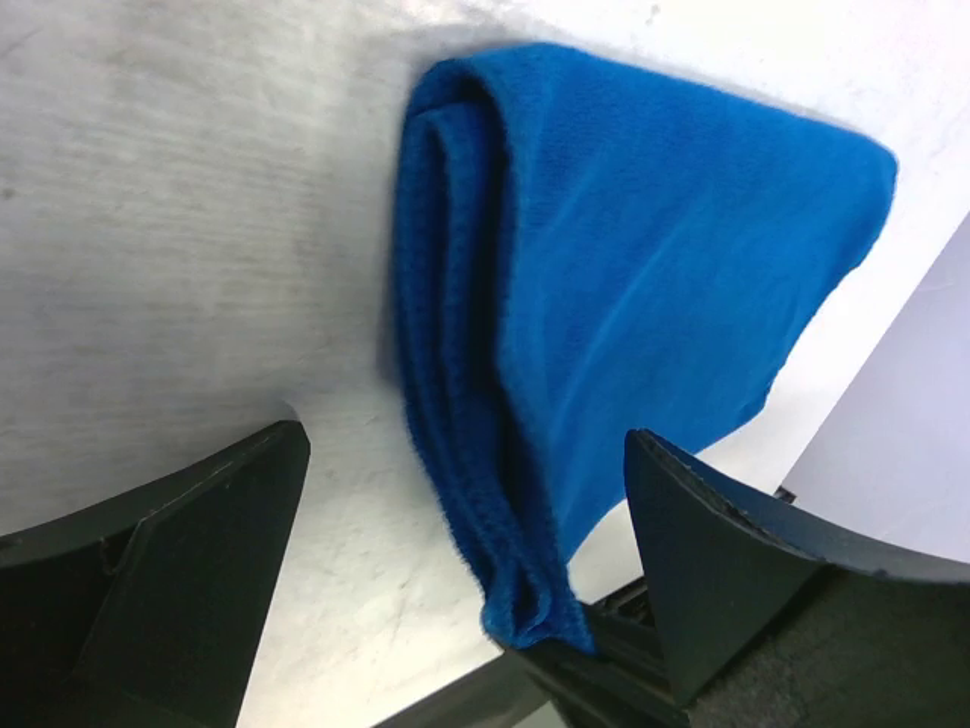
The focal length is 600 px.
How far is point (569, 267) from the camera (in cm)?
16.6
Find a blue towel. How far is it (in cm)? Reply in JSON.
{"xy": [625, 238], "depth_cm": 17.6}
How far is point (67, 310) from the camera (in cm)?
10.3
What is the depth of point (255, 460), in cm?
12.0
